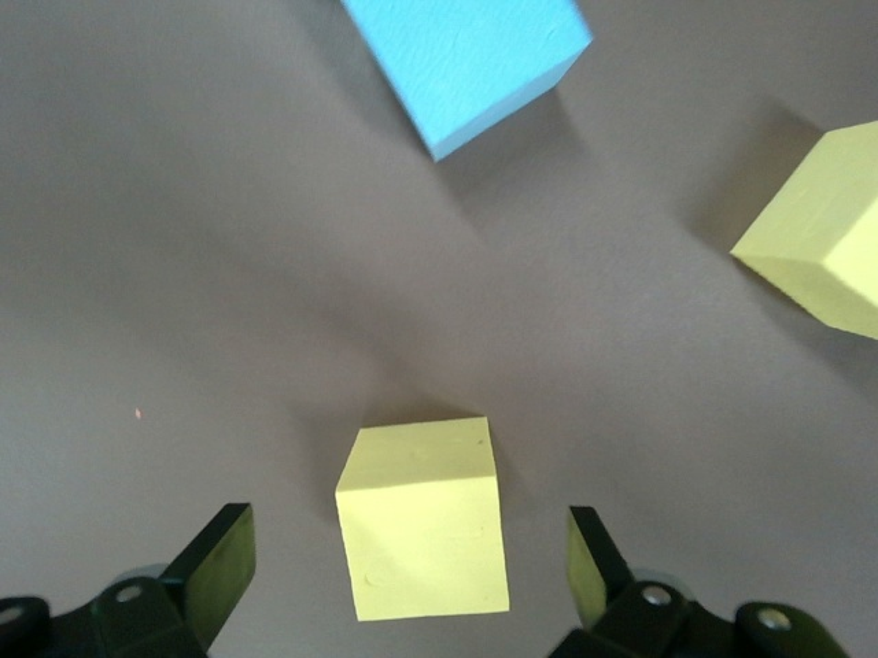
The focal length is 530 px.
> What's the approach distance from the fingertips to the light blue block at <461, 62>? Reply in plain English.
Looking down the gripper's axis, the fingertips are behind the light blue block at <461, 62> by 1.4 centimetres.
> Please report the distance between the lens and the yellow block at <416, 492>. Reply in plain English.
The camera sees the yellow block at <416, 492> at a depth of 20.3 centimetres.
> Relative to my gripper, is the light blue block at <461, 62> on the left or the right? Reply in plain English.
The side of the gripper that the light blue block at <461, 62> is on is the right.
